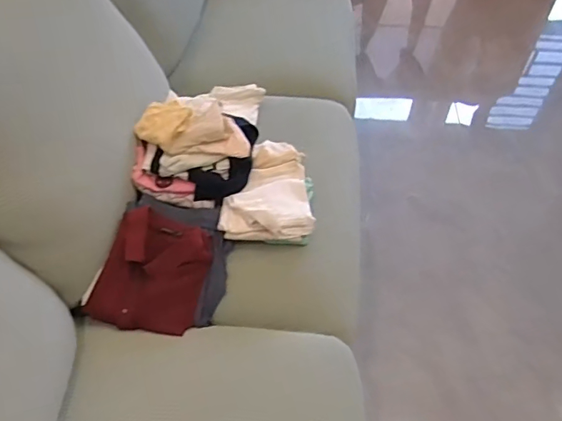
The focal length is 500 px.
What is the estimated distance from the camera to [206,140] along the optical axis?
1.11 metres

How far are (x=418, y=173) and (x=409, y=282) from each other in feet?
1.55

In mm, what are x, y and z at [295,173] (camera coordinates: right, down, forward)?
(31, -83, 1114)

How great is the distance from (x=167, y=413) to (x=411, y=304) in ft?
3.19

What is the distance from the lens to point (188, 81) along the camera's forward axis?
1.66m

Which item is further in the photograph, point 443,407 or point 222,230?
point 443,407

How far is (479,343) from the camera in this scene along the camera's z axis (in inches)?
62.21

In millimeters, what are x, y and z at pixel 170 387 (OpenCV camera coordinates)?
(-199, 318, 885)

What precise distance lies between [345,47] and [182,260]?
1125 mm

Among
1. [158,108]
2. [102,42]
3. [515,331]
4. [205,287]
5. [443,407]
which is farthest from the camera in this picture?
[515,331]

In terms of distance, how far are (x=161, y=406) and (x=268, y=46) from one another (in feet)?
4.56

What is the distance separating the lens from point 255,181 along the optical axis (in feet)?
3.71

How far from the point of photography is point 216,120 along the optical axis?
111.1 cm

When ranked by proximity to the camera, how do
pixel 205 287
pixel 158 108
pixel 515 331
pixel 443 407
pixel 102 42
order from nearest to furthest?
1. pixel 205 287
2. pixel 158 108
3. pixel 102 42
4. pixel 443 407
5. pixel 515 331

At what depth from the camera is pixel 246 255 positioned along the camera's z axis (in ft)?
3.52

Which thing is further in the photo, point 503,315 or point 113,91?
point 503,315

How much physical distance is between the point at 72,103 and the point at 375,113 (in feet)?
4.78

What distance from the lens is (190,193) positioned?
1.12 meters

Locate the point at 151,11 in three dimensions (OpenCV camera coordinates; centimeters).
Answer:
(-39.2, -60.2, 148.1)

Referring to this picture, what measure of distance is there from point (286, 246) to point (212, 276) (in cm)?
17.9

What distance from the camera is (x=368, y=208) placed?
1877 mm

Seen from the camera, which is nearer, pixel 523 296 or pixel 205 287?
pixel 205 287

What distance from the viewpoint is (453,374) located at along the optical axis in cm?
144.7
